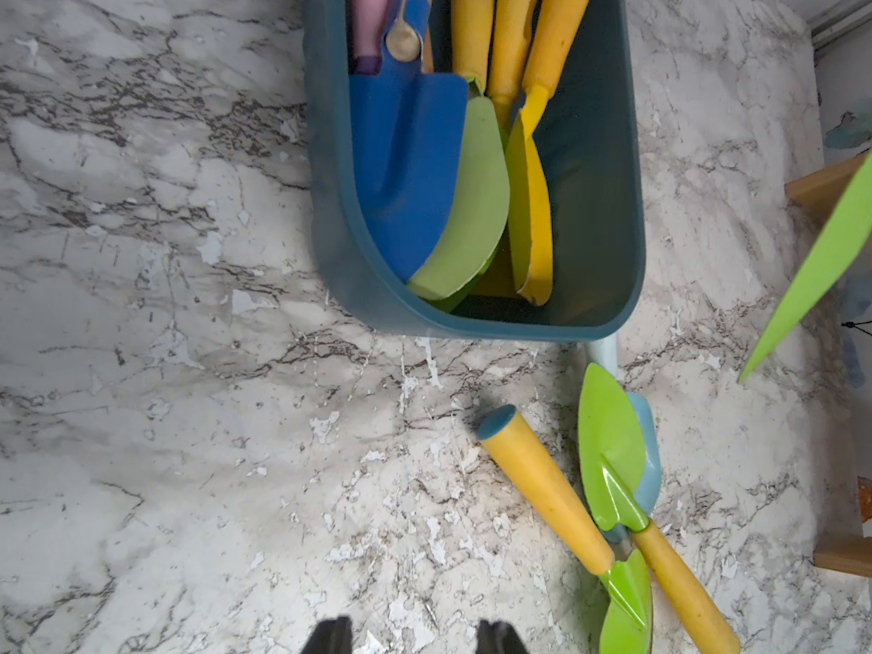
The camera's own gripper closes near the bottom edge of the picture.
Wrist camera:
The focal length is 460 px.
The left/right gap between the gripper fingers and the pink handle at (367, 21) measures 1.9 cm to the left.
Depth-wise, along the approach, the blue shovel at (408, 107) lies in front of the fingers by 16.2 cm.
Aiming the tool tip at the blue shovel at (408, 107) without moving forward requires 0.1 cm to the left and 9.6 cm up.
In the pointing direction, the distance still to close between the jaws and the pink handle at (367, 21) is 18.3 cm.
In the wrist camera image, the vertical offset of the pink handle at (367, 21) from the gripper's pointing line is 12.8 cm up.
